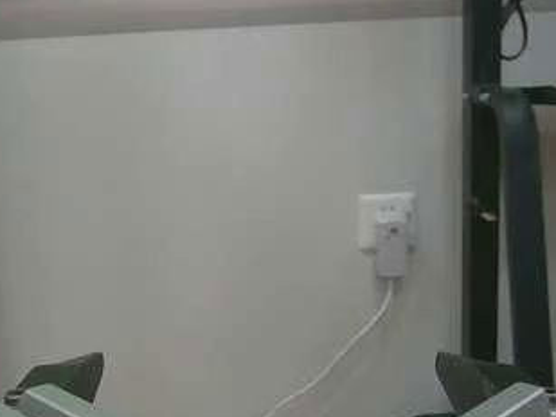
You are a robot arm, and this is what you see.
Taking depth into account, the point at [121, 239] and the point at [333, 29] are 43.9cm apart.
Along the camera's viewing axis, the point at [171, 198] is 104.8cm out.
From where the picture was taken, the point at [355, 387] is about 113.0cm away.
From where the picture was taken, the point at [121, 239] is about 105.1cm away.
